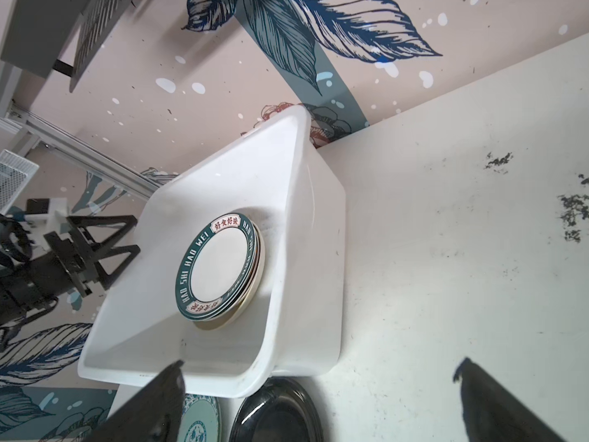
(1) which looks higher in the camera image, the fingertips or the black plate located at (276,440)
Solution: the fingertips
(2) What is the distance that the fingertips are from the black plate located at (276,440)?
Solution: 31.8 centimeters
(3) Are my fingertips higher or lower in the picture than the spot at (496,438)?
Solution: higher
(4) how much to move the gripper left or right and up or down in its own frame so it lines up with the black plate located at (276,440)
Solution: 5.4 centimeters to the left; 28.7 centimeters down
